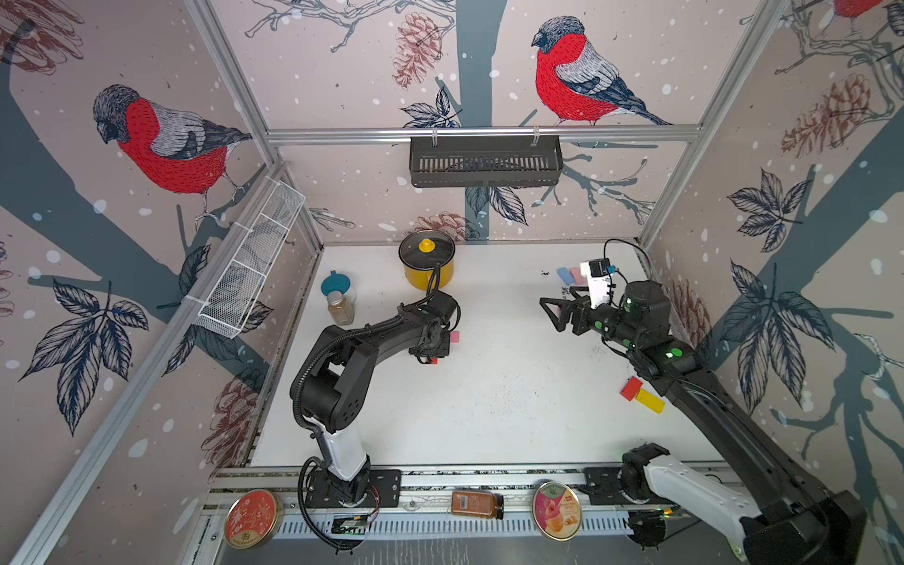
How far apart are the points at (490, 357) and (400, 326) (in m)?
0.415
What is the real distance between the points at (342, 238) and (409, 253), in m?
0.341
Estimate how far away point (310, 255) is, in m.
1.262
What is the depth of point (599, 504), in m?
0.734
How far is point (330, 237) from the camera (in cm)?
125.6
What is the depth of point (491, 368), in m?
0.931
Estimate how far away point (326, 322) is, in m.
1.006
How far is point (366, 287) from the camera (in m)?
1.107
